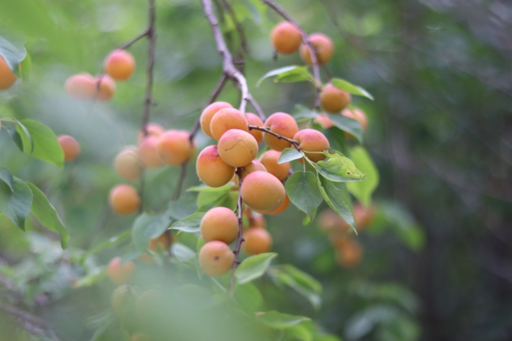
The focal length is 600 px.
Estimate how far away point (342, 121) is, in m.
0.580
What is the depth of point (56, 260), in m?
0.758
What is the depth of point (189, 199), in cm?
59.1
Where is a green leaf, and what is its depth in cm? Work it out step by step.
Location: (48, 214)
Edge pixels: (27, 182), (66, 245)
Span in pixels = sqrt((66 - 27)^2 + (245 - 182)^2) = 74 px
Physical span ≈ 6.5 cm
Distance from the camera = focal length * physical span / span in pixels = 600 * 6.5 / 74 = 52.7 cm
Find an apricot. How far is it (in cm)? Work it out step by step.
Location: (262, 190)
Edge pixels: (242, 183), (283, 199)
Span in pixels = sqrt((283 - 242)^2 + (199 - 183)^2) = 44 px
Physical span ≈ 3.3 cm
Distance from the camera = focal length * physical span / span in pixels = 600 * 3.3 / 44 = 45.0 cm
